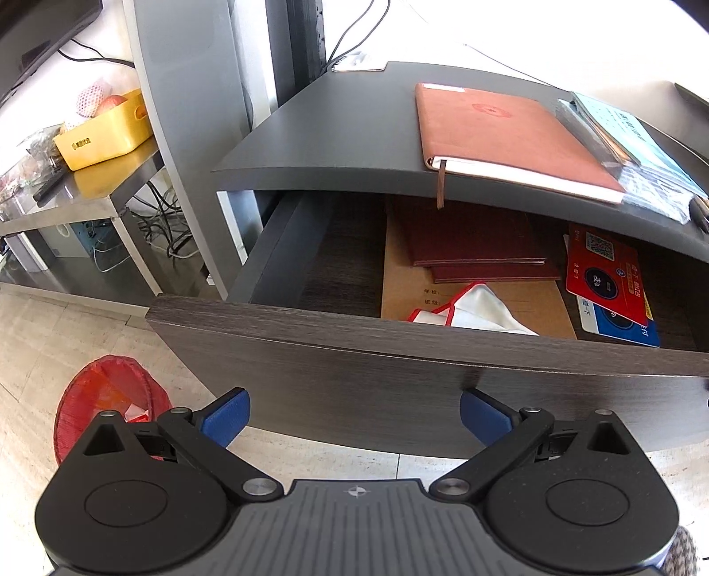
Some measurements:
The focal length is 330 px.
Estimate depth: the brown notebook at pixel (x=510, y=133). Answer in mm. -> It's 218 millimeters away.
What is the depth value of the brown envelope at pixel (x=547, y=306)? Answer in mm. -> Its depth is about 287 millimeters.
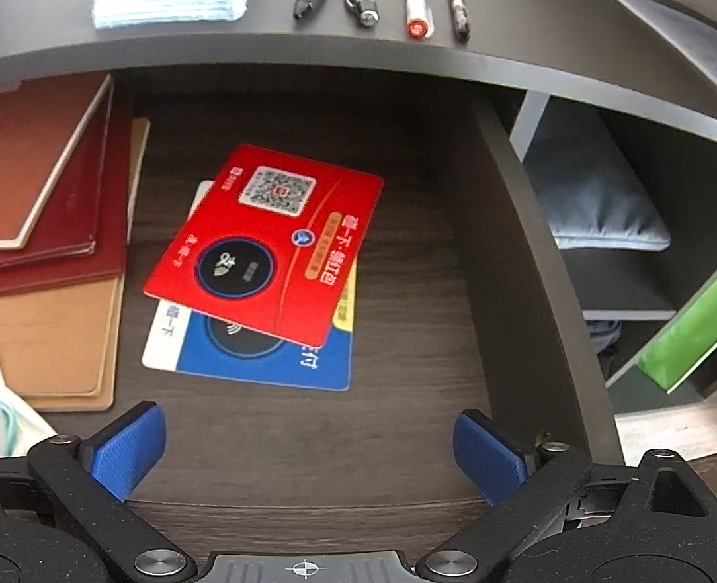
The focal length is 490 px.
Estimate depth: the tan folder at pixel (x=63, y=334). Answer in mm. -> It's 253 millimeters away.
What is the depth value of the drawer at pixel (x=519, y=261)? Answer in mm. -> Its depth is about 234 millimeters.
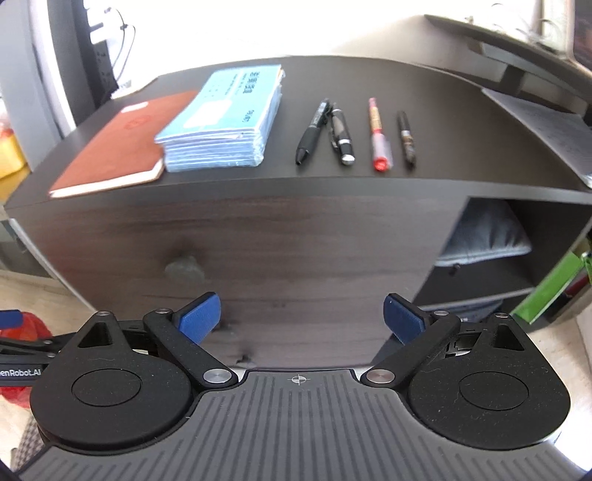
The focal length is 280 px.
Estimate depth: the spot at pixel (x=204, y=461). Answer in mm. -> It's 32 millimeters away.
What is the depth value of the bench at pixel (x=463, y=141)? Answer in mm. -> Its depth is about 244 millimeters.
